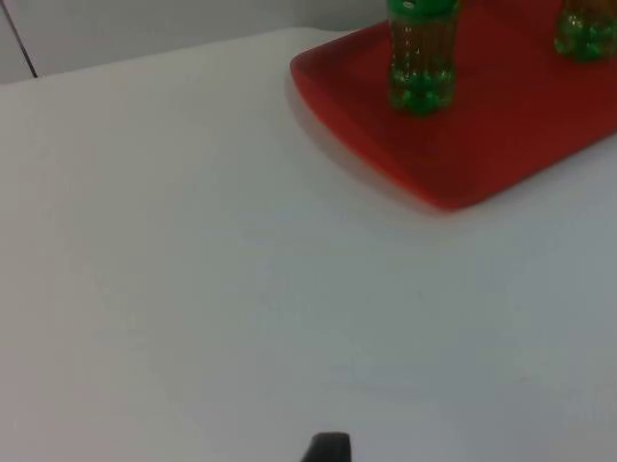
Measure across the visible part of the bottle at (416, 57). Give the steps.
Real span ≈ 5.2 cm
Endpoints: (392, 57), (452, 57)
Span in the image = 452 - 392 = 60 px
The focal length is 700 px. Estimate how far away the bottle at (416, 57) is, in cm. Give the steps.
Distance from the camera = focal length · real span / span in the image = 700 · 5.2 / 60 = 60.7 cm
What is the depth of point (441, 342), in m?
0.48
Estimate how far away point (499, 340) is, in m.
0.48
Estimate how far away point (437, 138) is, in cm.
61.6
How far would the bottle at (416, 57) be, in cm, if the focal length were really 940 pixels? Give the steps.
Distance from the camera = focal length · real span / span in the image = 940 · 5.2 / 60 = 81.5 cm
